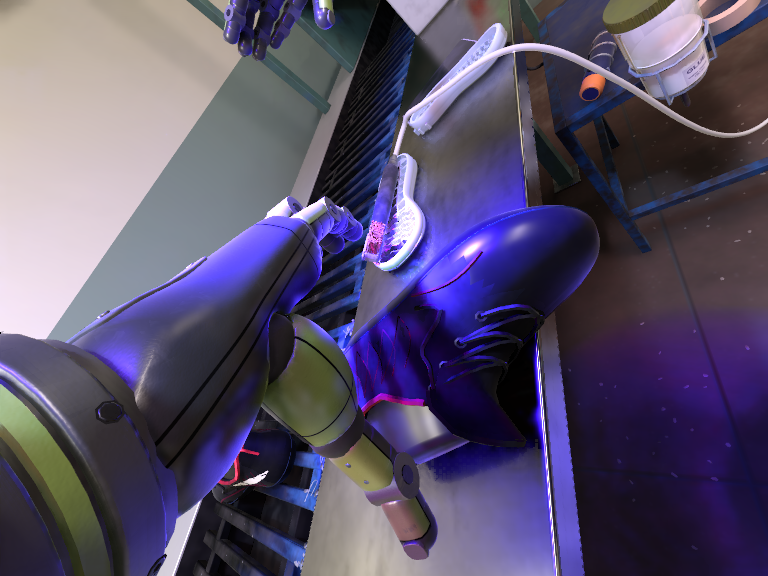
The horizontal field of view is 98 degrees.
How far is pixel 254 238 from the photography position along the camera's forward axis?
114mm

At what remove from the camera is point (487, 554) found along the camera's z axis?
18.5cm

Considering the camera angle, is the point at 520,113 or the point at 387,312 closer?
the point at 387,312

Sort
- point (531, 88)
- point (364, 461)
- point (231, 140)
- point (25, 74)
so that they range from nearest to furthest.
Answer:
point (364, 461)
point (25, 74)
point (231, 140)
point (531, 88)

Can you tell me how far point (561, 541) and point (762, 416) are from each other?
2.584 ft

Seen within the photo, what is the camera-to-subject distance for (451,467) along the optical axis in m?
0.225

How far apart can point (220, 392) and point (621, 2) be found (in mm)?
651

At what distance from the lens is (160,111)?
111.4 cm

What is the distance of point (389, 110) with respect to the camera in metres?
0.771

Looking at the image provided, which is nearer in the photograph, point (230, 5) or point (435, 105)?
point (230, 5)

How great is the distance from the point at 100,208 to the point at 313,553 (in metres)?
1.064

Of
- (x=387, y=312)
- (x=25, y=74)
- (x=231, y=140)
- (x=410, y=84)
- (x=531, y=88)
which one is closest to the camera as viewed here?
(x=387, y=312)

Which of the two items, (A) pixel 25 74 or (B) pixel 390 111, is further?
(A) pixel 25 74

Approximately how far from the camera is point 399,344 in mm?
208

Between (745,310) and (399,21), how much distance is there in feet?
4.943

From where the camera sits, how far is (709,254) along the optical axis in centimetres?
80.2

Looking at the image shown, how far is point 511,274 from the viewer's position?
6.69 inches

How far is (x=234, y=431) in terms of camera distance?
7.7 cm

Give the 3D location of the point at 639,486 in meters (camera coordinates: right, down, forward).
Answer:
(0.550, 0.428, 0.719)

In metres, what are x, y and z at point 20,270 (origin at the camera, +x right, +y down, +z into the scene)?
(-0.857, -0.041, 0.787)

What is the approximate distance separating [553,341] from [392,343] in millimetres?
114

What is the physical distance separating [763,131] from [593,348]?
66.9 cm

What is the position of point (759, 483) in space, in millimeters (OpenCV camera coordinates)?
(675, 352, 600)
